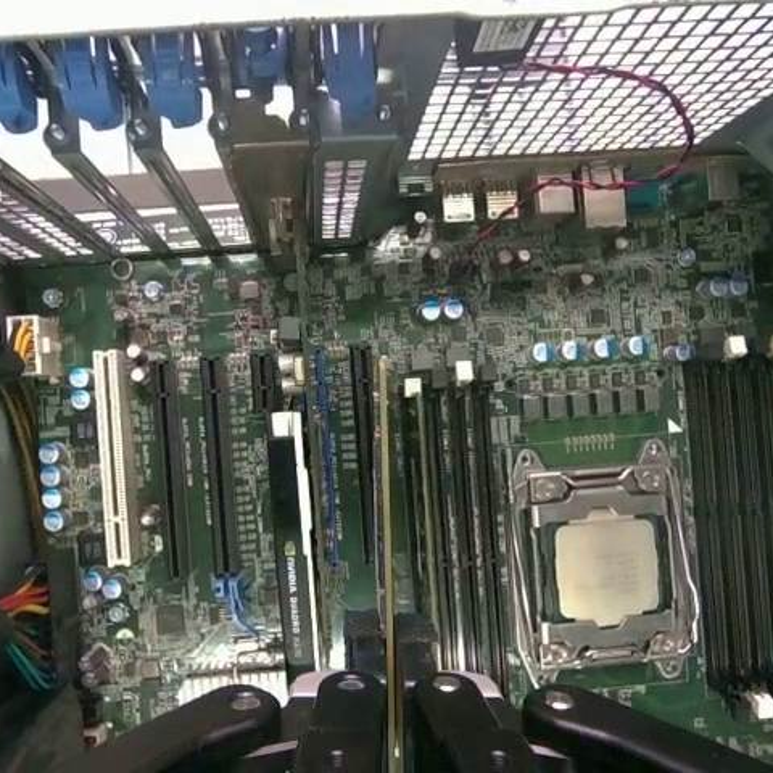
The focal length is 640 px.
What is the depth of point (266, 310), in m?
0.27
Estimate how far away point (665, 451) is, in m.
0.27
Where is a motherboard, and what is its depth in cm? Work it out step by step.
Location: (482, 466)
Edge pixels: (50, 538), (706, 481)
Size in the image = √((706 - 50)² + (538 - 481)²) = 658 px
Actual size ≈ 27.7 cm
Distance from the camera = focal length · actual size / size in the image = 640 · 27.7 / 658 = 26.9 cm
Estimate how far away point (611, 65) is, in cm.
17.3
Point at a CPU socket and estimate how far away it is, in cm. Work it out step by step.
Location: (599, 562)
Edge pixels: (595, 467), (610, 664)
Size in the image = √((610 - 595)² + (664 - 467)²) = 198 px
Actual size ≈ 8.4 cm
Distance from the camera = focal length · actual size / size in the image = 640 · 8.4 / 198 = 27.2 cm
